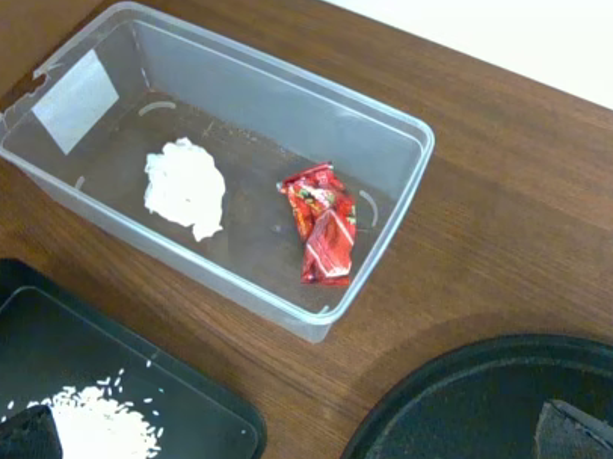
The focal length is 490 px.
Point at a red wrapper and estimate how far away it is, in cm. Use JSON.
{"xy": [322, 203], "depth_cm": 42.6}
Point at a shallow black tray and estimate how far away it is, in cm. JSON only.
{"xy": [17, 343], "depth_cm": 40.0}
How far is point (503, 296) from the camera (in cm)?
42.5
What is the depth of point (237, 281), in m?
0.33
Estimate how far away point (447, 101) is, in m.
0.52
